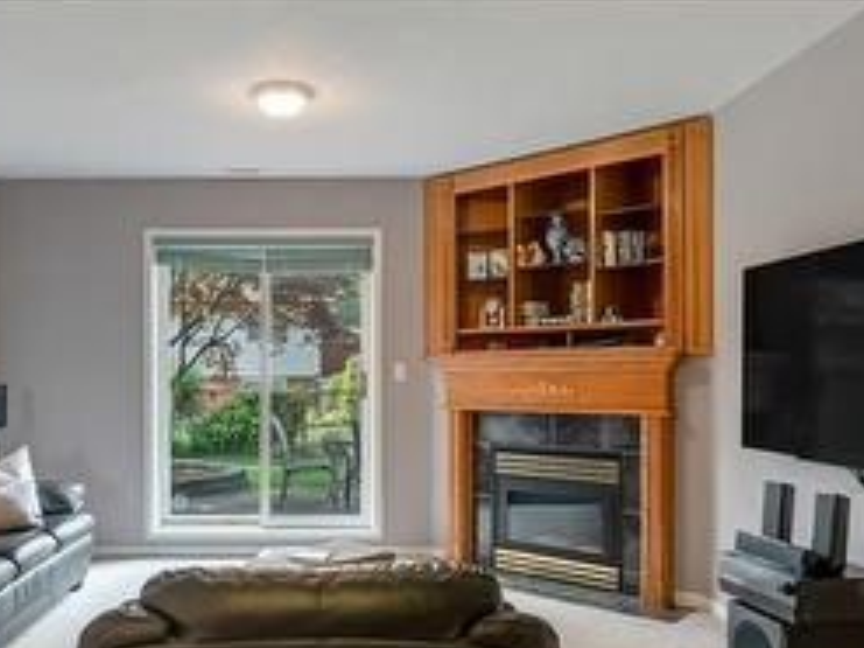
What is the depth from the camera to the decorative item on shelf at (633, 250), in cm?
492.2
